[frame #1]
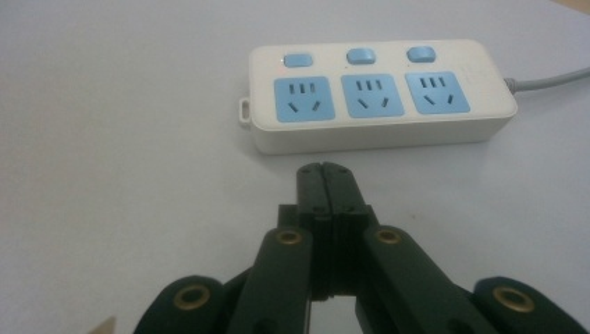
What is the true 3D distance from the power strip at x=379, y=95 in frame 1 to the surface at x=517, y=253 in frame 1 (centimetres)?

12.3

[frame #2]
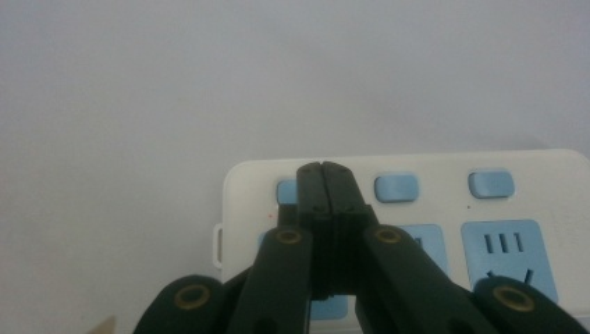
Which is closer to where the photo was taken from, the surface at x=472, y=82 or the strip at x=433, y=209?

strip at x=433, y=209

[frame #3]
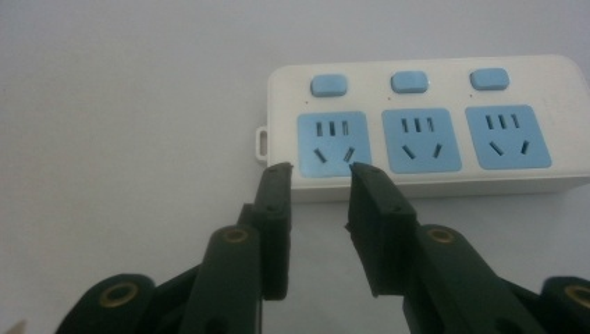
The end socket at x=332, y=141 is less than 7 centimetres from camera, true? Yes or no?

No.

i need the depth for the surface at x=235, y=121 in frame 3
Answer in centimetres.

18.6

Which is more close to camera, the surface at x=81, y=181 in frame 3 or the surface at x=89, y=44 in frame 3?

surface at x=81, y=181 in frame 3

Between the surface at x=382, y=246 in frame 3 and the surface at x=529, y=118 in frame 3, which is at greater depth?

surface at x=529, y=118 in frame 3

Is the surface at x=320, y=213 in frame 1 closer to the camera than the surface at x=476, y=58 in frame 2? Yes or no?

Yes.

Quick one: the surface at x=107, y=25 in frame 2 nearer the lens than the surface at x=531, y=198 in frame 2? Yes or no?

No.

